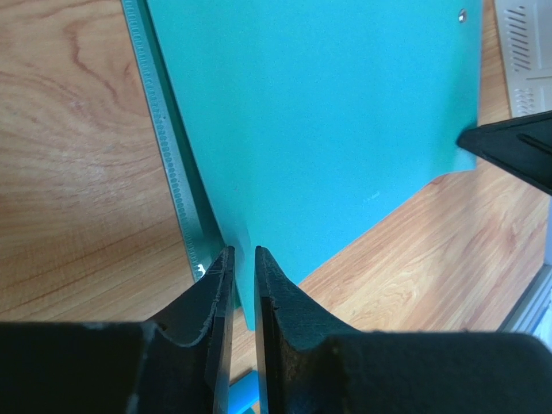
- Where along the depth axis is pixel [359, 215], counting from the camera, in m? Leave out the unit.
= 0.230
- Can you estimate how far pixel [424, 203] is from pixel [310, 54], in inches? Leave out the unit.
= 6.3
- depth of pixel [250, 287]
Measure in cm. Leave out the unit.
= 17.5
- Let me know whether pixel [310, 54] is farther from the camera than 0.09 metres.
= Yes
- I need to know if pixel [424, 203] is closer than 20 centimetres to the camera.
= No
